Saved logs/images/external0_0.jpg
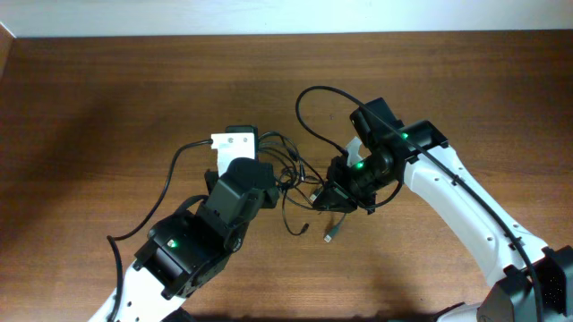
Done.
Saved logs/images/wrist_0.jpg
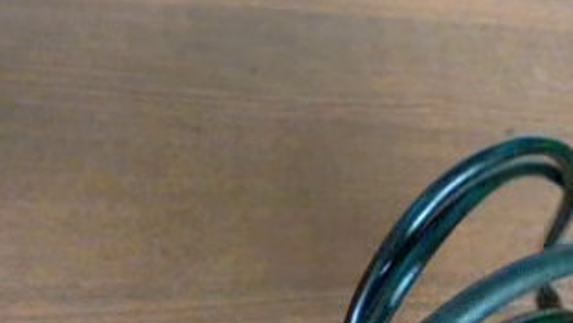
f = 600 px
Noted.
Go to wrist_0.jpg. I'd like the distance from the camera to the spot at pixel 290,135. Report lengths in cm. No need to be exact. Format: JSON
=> {"value_cm": 43}
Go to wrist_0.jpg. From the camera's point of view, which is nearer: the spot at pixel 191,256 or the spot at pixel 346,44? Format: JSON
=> {"value": "spot at pixel 191,256"}
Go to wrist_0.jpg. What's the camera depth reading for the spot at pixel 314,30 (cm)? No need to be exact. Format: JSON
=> {"value_cm": 48}
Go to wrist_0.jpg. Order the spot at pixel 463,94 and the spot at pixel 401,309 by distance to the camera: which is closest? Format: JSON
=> {"value": "spot at pixel 401,309"}
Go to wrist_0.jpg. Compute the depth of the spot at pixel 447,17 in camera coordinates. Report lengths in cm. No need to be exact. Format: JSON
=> {"value_cm": 50}
